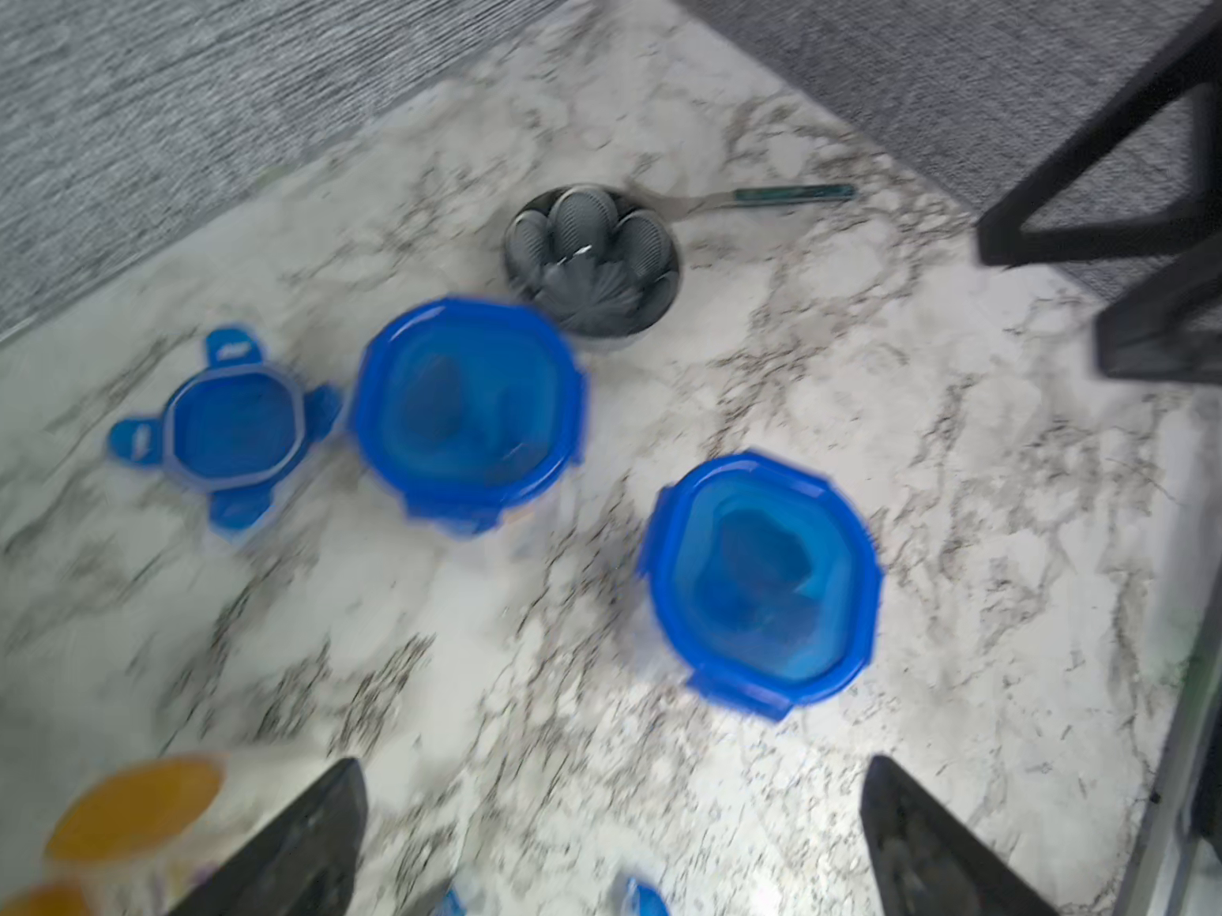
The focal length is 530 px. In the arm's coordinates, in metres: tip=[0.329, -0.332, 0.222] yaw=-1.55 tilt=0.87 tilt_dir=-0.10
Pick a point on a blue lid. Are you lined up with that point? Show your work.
Blue lid: at (761, 570)
Spot straight below the gripper: (550, 737)
Error right in the image ≈ 0.066 m
Error up in the image ≈ 0.054 m
Image right, in the arm's axes = (cos(yaw), sin(yaw)) = (cos(-1.55), sin(-1.55)) = (0.021, -1.000)
Image up, in the arm's axes = (-sin(yaw), cos(yaw)) = (1.000, 0.021)
Move = error right · image right + error up · image up = 0.066 · (0.021, -1.000) + 0.054 · (1.000, 0.021) = (0.055, -0.065) m
Target = tip + move = (0.329, -0.332) + (0.055, -0.065) = (0.384, -0.397) m
Length of the move = √(0.055² + (-0.065)²) = 0.085 m
Lined up (within 0.02 m)? 0.085 ≥ 0.02, so no
